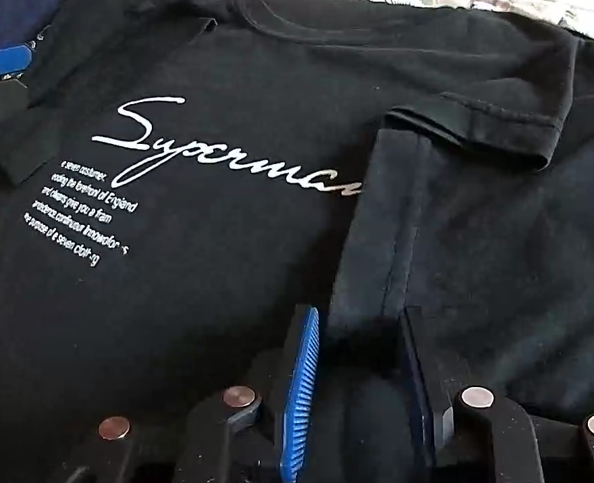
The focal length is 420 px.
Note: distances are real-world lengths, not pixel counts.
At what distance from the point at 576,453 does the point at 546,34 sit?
0.232 m

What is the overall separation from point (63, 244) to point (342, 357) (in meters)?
0.160

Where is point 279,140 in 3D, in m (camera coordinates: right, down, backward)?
(-0.009, -0.049, -0.202)

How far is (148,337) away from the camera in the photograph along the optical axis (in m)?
0.175

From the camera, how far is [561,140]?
0.168 meters

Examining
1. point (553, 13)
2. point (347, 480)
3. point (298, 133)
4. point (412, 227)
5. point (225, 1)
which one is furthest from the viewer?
point (553, 13)

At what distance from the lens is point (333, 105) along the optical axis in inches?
8.20

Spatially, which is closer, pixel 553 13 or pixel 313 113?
pixel 313 113

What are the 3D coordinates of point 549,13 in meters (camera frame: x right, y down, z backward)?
(0.488, -0.454, -0.635)

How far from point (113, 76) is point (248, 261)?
0.193 meters

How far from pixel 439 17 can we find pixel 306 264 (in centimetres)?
18.3

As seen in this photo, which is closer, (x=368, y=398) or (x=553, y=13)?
(x=368, y=398)

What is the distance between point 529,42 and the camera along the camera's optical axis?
20.0 cm

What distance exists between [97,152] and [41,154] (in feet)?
0.191

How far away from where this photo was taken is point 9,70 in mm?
213

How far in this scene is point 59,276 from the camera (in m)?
0.199

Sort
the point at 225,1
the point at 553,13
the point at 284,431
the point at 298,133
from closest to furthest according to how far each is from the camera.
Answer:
the point at 284,431
the point at 298,133
the point at 225,1
the point at 553,13

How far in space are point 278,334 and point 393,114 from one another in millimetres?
113

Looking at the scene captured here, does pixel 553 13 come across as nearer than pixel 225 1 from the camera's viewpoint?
No

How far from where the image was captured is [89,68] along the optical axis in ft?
0.911

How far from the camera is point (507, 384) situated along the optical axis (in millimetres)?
129

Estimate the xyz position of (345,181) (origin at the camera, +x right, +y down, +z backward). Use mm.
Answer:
(21, -27, -187)

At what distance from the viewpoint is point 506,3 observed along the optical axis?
26.37 inches
